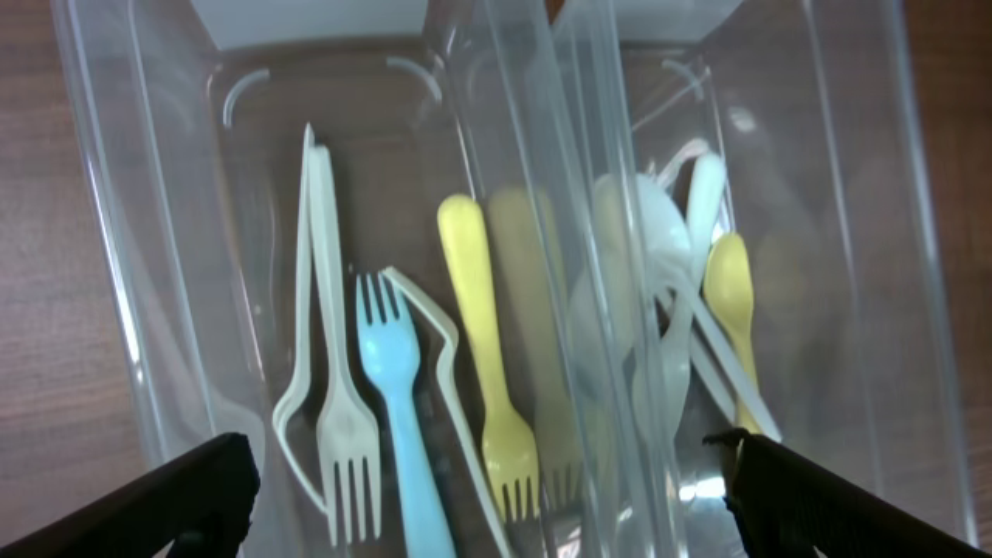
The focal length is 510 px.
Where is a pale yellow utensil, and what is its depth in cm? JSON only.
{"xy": [507, 436], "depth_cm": 24.1}
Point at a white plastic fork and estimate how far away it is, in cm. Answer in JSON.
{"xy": [346, 420], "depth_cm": 22.1}
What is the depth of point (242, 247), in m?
0.223
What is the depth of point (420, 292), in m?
0.237
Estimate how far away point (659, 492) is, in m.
0.259
